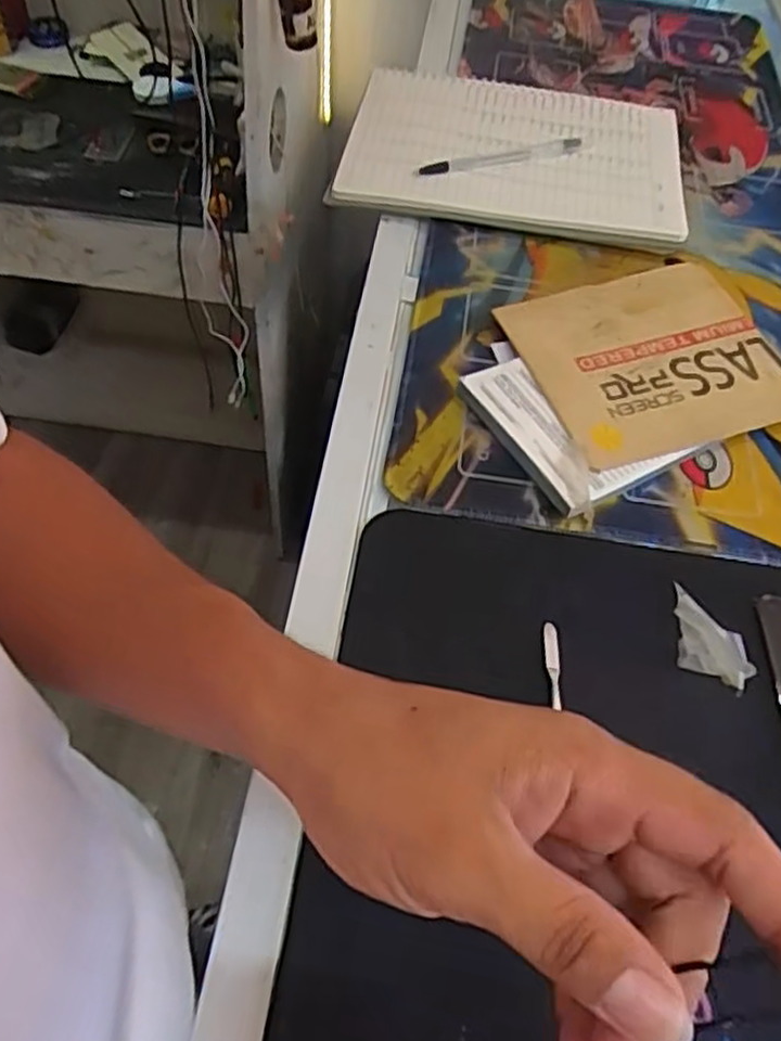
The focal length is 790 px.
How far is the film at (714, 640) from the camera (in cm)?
36.5
